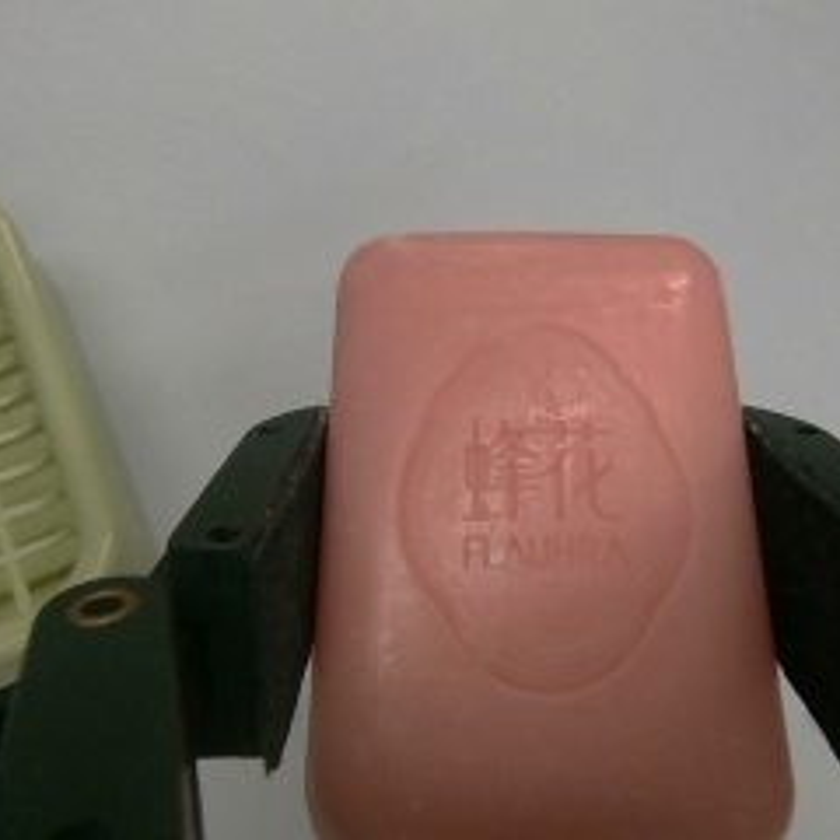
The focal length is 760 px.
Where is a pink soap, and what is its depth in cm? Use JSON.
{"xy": [547, 673], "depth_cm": 7.2}
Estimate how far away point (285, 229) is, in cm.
23.2
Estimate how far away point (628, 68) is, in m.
0.283
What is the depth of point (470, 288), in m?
0.084
